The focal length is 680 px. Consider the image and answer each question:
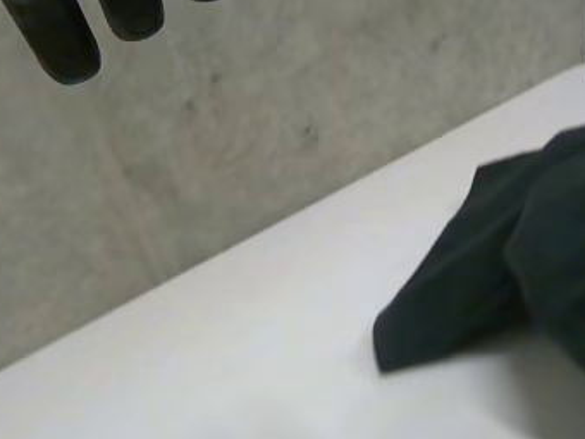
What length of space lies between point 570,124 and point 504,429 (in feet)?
1.495

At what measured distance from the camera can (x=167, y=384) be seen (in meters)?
0.473

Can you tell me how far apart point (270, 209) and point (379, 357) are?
14.75 inches

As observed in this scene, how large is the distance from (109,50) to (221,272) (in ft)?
0.771

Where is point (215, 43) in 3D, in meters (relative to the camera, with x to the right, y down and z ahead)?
(-0.077, -0.179, 0.694)

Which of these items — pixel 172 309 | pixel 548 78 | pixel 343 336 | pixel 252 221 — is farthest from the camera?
pixel 548 78

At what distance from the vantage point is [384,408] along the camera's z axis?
1.150ft

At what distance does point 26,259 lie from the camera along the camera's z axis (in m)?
0.640

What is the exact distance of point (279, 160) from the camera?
0.741 m

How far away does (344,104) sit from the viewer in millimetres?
768

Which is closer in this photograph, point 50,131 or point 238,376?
point 238,376

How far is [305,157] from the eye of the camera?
2.474ft

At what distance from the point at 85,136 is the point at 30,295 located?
0.515 feet

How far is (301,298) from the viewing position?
519 mm

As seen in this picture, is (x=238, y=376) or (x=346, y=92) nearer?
(x=238, y=376)

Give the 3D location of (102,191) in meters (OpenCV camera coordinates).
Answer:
(-0.182, -0.026, 0.663)

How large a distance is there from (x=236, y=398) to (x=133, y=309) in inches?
10.56

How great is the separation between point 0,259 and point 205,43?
28.4 cm

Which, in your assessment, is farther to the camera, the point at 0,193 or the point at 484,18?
the point at 484,18

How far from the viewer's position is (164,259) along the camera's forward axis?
2.289 feet

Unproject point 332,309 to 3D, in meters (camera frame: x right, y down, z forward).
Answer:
(0.029, 0.064, 0.482)

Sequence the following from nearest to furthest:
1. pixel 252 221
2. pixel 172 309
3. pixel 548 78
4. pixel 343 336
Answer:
pixel 343 336 → pixel 172 309 → pixel 252 221 → pixel 548 78

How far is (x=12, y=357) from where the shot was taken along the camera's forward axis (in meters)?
0.643
